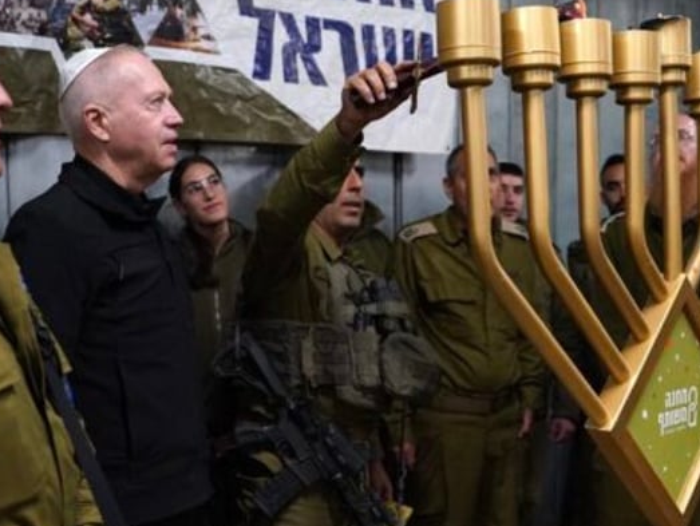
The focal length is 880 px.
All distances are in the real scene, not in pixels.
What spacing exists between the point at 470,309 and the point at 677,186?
1104 millimetres

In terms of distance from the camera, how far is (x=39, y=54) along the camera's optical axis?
193 cm

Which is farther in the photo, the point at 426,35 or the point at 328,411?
the point at 426,35

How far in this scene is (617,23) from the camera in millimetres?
3311

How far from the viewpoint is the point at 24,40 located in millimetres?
1903

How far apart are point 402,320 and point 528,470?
3.08ft

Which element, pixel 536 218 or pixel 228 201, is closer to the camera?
pixel 536 218

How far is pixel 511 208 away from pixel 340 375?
3.56 feet

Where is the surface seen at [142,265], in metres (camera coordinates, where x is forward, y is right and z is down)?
(1.43, -0.33, 0.00)

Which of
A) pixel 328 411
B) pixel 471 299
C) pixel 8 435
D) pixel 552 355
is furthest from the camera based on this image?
pixel 471 299

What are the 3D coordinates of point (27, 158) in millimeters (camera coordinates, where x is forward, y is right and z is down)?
(2017, -731, -236)

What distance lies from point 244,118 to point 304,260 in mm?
645

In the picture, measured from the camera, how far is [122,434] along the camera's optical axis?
1.40 meters

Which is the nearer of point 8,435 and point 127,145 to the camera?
point 8,435

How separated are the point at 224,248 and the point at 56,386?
3.72 ft

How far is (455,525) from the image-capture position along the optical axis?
214 cm

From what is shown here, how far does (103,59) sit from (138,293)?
398 millimetres

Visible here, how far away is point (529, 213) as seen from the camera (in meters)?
0.98

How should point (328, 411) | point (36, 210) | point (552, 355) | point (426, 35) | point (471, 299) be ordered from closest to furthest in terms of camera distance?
point (552, 355) → point (36, 210) → point (328, 411) → point (471, 299) → point (426, 35)

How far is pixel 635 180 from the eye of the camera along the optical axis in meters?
1.06

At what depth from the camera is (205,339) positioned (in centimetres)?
212

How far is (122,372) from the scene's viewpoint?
4.58 feet

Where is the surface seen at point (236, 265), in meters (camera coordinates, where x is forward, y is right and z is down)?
(2.21, -0.28, 0.01)
